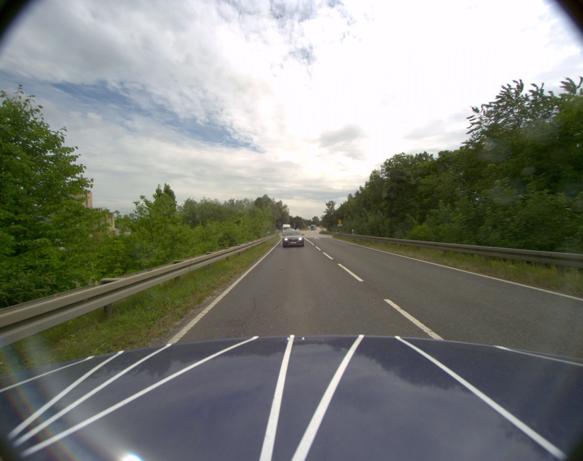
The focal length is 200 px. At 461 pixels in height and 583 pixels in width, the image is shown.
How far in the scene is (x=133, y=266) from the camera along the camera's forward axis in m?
7.44

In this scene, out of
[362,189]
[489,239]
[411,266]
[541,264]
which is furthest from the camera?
[362,189]

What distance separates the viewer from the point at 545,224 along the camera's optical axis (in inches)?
304

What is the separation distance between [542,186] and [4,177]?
19.3m

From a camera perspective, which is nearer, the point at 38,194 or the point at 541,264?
the point at 38,194

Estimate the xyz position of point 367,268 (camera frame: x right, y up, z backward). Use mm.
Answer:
(3005, -1436, -8254)

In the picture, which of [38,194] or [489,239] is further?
[489,239]

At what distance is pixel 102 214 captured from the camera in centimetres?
559

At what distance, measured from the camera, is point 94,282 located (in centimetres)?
444

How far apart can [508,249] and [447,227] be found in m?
2.83

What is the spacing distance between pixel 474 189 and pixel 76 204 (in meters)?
22.0

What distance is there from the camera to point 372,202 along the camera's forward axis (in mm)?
36108

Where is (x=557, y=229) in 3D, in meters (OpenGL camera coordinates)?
(10.32, 0.14, -7.97)

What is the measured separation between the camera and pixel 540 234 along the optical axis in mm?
8465

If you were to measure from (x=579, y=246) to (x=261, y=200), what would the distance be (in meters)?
69.3

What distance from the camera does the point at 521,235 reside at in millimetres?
7896

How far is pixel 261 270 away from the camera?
28.0ft

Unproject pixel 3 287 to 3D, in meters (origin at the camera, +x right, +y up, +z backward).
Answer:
(-4.77, -0.90, -3.38)

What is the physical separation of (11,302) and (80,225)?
1.80 m

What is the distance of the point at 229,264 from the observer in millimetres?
8936

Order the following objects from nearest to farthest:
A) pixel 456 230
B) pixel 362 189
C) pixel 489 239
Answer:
pixel 489 239
pixel 456 230
pixel 362 189

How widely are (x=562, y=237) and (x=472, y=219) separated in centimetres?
349

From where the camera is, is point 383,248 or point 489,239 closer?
point 489,239
